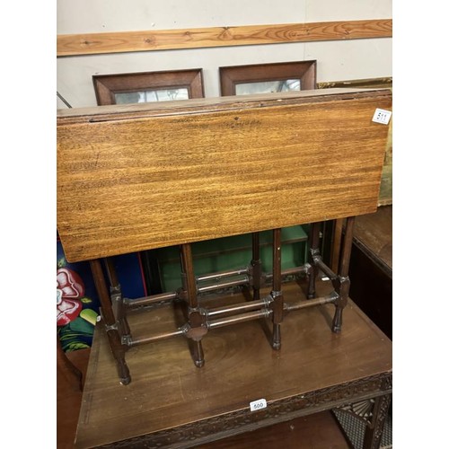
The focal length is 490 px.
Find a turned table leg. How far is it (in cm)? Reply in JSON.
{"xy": [194, 309], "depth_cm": 121.9}
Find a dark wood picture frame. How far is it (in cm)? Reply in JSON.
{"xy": [147, 83], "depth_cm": 147.0}
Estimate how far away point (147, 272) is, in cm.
170.1
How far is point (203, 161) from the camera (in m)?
1.039
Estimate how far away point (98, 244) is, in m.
1.058
